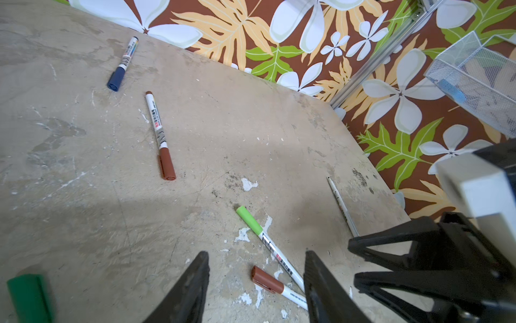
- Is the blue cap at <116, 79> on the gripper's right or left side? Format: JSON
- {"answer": "left"}
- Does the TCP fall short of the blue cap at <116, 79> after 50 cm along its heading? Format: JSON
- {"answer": false}
